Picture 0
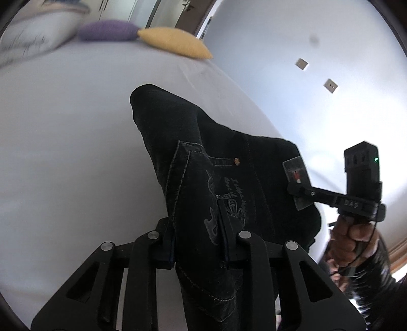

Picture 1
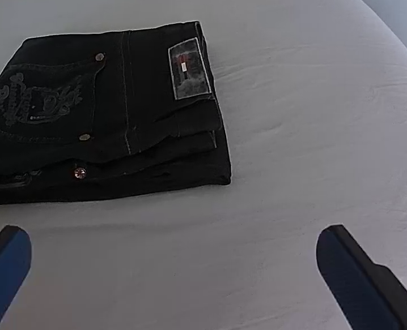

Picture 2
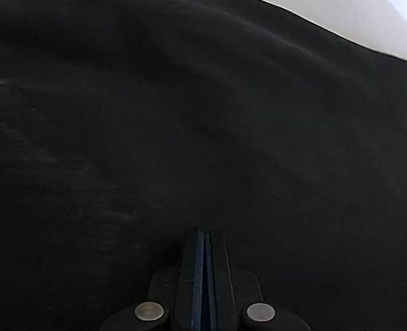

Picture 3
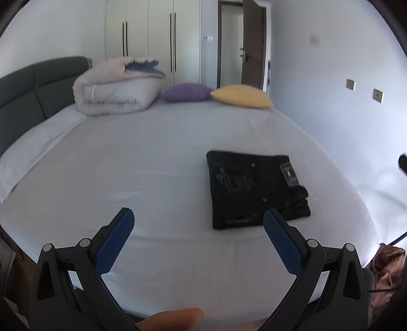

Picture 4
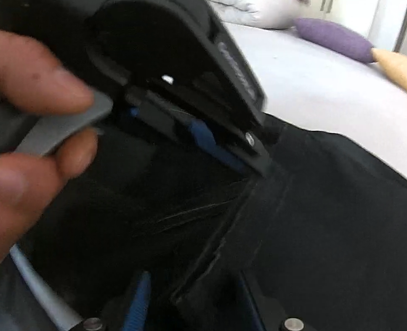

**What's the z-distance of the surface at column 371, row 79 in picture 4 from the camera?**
763 mm

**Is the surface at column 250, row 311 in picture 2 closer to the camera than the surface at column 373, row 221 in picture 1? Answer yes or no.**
yes

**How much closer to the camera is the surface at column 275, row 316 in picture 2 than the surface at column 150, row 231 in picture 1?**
229 mm

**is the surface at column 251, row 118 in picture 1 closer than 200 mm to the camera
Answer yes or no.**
no

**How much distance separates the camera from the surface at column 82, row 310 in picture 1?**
256 mm

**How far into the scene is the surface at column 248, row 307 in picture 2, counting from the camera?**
80 mm

